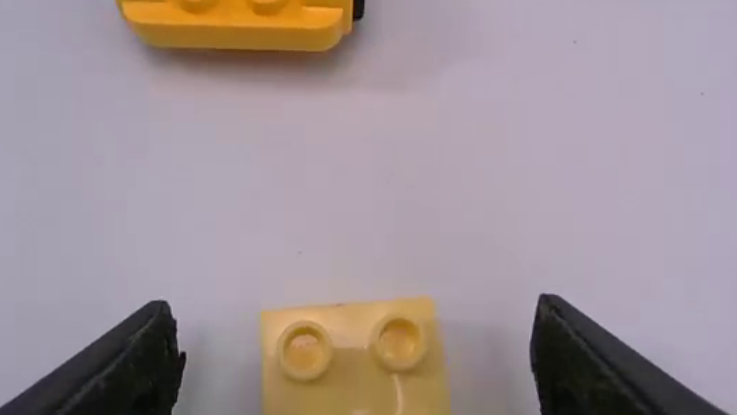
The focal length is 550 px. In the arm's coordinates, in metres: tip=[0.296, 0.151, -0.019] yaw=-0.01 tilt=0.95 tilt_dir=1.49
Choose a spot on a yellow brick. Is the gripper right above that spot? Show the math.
Yellow brick: at (358, 380)
Where the gripper would land: (354, 331)
Offset right in the picture ≈ 0.000 m
Offset up in the picture ≈ -0.008 m
Picture right, in the arm's axes = (cos(yaw), sin(yaw)) = (cos(-0.01), sin(-0.01)) = (1.000, -0.010)
Picture up, in the arm's axes = (-sin(yaw), cos(yaw)) = (0.010, 1.000)
Move = offset right × picture right + offset up × picture up = 0.000 × (1.000, -0.010) + (-0.008) × (0.010, 1.000) = (0.000, -0.008) m
New position = tip + move = (0.296, 0.151) + (0.000, -0.008) = (0.296, 0.143) m
Distance to move = √(0.000² + (-0.008)²) = 0.008 m
Lined up (within 0.02 m)? 0.008 < 0.02, so yes
